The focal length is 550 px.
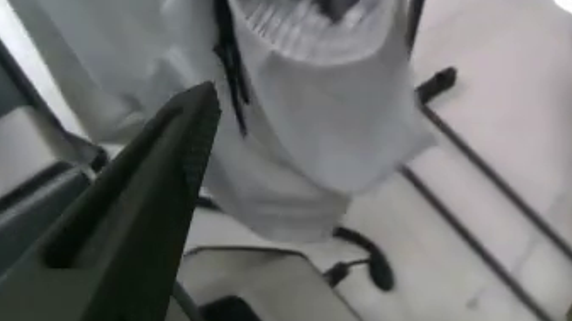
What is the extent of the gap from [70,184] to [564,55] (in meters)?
1.290

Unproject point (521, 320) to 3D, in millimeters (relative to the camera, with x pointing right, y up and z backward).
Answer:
(448, -305, -1000)

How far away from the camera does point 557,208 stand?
1105 mm

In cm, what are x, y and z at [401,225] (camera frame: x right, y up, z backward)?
(23.7, -13.0, -110.1)

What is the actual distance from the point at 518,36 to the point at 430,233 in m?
0.615

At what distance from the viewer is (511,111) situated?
48.21 inches

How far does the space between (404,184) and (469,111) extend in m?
0.260

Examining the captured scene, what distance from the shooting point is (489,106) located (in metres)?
1.235

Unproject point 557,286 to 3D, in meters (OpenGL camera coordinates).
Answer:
(0.535, -0.251, -1.024)

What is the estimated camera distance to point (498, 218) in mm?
1095

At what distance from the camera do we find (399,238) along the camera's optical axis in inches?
42.81

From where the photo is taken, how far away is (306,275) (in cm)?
82.9

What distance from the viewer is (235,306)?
788mm

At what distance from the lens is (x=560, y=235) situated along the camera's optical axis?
1.074 metres

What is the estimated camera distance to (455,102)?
124.4cm

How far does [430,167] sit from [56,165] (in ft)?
2.986
